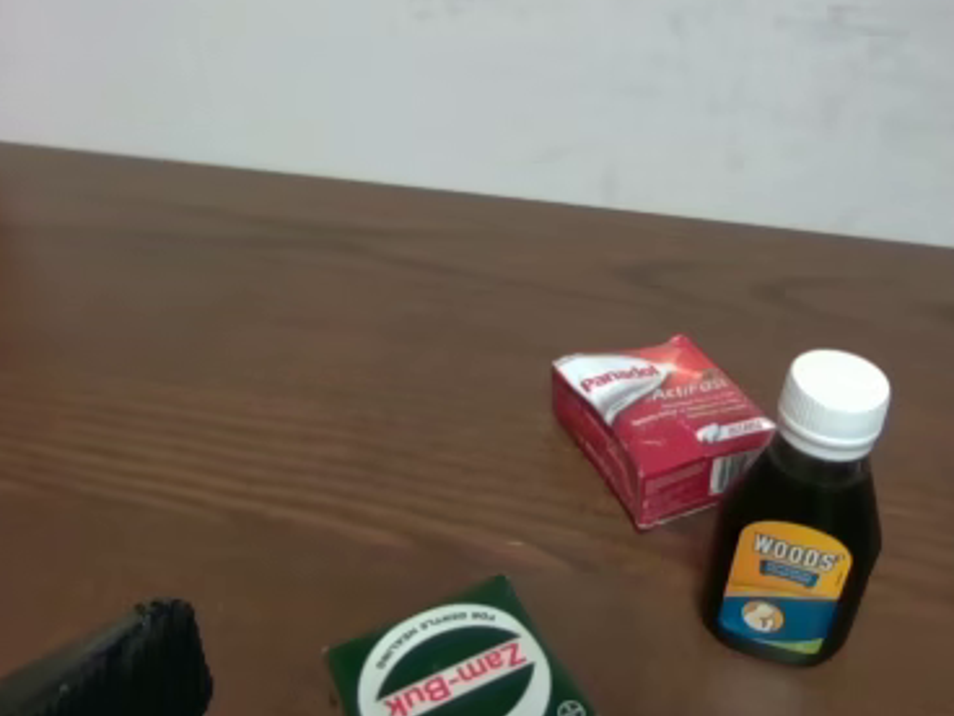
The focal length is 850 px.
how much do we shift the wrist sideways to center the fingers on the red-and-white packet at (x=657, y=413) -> 3 cm right
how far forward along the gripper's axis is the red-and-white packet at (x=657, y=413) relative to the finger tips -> 23 cm
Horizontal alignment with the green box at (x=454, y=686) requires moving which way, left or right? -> Left
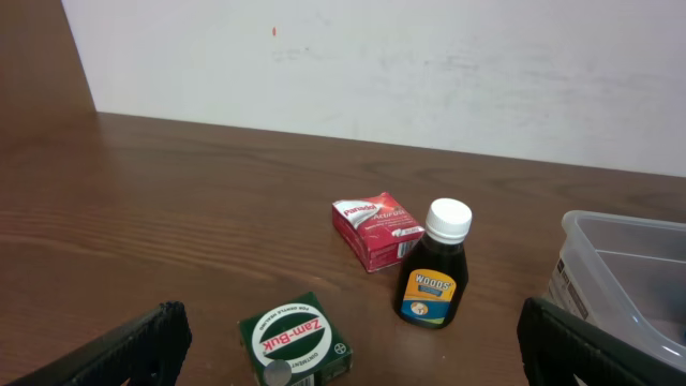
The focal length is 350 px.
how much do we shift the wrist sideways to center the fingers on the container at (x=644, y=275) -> 26 cm right
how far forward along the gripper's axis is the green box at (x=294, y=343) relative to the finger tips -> 10 cm
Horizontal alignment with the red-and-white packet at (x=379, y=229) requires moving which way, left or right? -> Right
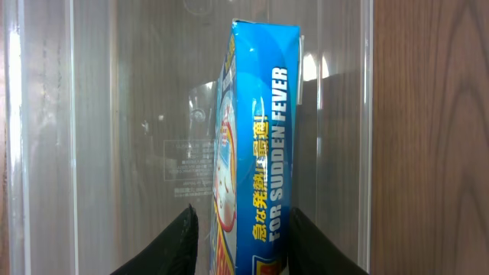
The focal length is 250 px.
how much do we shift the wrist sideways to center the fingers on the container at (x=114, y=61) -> 9 cm left
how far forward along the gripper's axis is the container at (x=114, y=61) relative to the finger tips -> 10 cm
